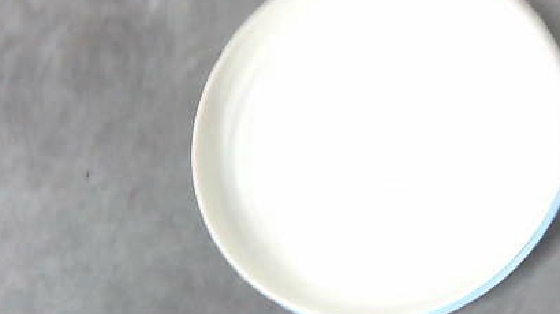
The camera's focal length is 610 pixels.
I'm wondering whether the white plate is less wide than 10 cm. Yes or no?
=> no
